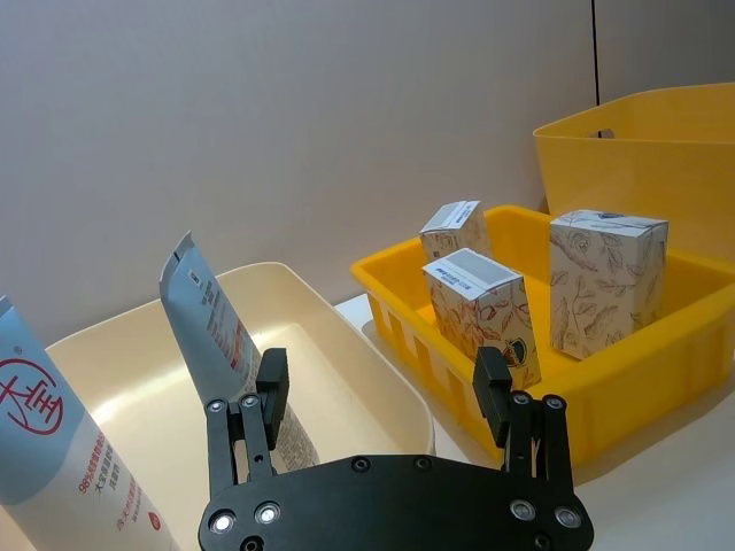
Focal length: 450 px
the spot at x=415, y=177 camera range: 504 millimeters.
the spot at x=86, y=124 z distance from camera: 378 millimeters.
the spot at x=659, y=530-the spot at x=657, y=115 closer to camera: The spot at x=659, y=530.
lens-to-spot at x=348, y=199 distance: 484 millimeters.
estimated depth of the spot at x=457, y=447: 289 millimeters.
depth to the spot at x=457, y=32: 470 millimeters.
